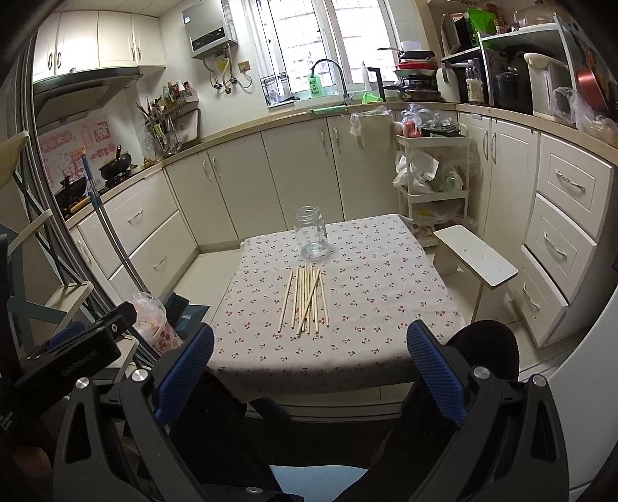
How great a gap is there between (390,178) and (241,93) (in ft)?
4.348

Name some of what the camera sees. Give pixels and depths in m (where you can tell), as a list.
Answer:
- cherry-print tablecloth (386, 301): 0.468 m
- upright glass jar (311, 233)

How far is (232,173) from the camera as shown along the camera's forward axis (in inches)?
53.47

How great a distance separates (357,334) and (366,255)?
25.5 centimetres

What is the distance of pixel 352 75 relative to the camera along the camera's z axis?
4.632 feet

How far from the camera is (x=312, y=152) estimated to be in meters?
1.238

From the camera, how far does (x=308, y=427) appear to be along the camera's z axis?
0.634 meters

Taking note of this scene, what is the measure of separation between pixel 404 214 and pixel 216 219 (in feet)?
4.083

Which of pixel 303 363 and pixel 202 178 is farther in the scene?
pixel 202 178

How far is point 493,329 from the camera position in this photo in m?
0.276

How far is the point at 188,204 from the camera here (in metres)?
1.513

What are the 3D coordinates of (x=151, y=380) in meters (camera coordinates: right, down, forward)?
(-0.058, 0.045, 0.064)

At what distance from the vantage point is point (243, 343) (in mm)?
447

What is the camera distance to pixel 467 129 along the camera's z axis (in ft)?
2.774

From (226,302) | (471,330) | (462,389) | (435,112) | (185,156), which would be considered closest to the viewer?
(462,389)

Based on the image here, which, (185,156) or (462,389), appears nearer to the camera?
(462,389)

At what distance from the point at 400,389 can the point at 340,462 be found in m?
0.319

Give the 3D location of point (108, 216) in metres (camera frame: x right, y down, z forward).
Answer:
(-1.075, -0.228, 0.904)
